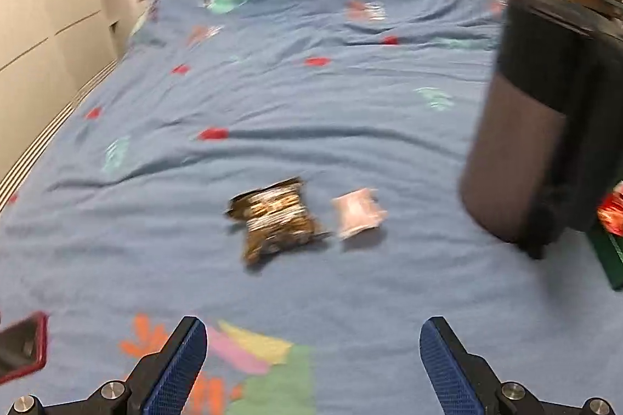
1. I'm about to grab the pink packet @ <357, 211>. How wide is it?
(a) 4.2 cm
(b) 1.4 cm
(c) 0.9 cm
(d) 2.5 cm
(a)
2. please estimate depth for the blue bedspread @ <308, 125>
(a) 44.2 cm
(b) 14.4 cm
(c) 20.9 cm
(d) 30.4 cm
(a)
3. Estimate the distance from the camera to the brown packet @ <272, 219>.
(a) 17.0 cm
(b) 30.8 cm
(b)
